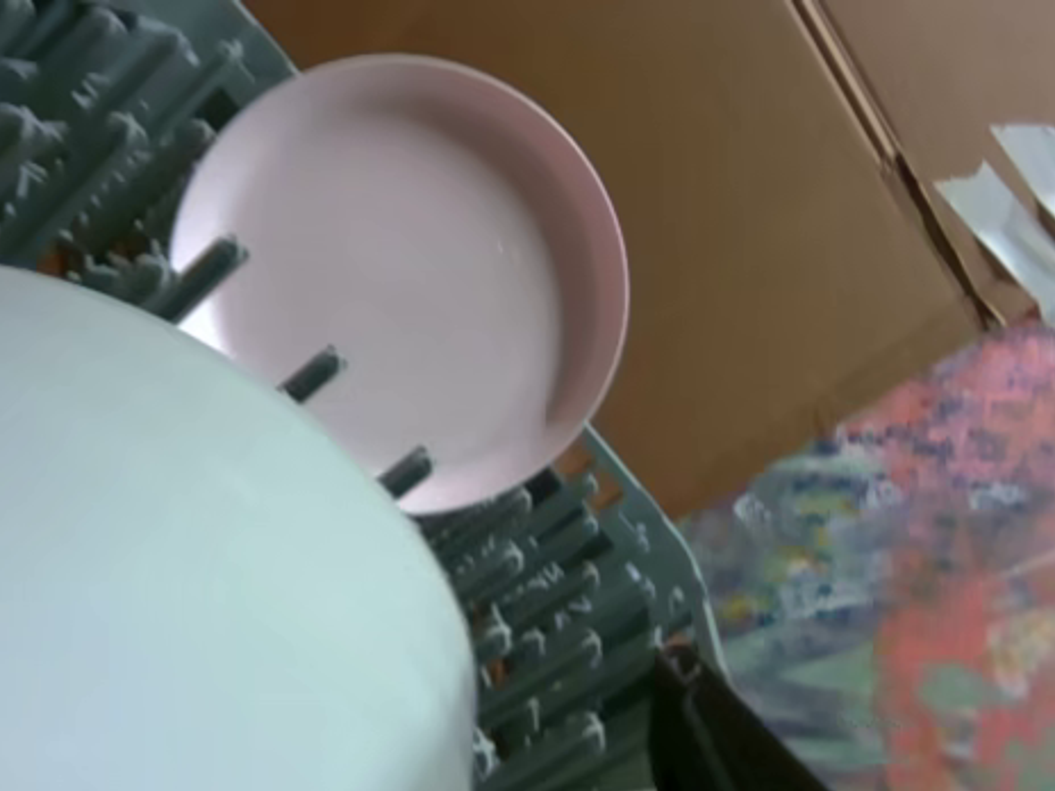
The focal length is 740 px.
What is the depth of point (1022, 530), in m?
0.878
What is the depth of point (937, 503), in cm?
86.7
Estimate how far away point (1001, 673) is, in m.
0.954
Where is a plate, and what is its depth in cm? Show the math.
Position in the image: (405, 194)
Endpoints: (237, 118), (594, 407)
Size in pixels = √((594 − 237)² + (407 − 118)²) = 459 px
True size ≈ 17.0 cm
Distance from the camera = focal length × true size ÷ size in pixels = 740 × 17.0 ÷ 459 = 27.4 cm
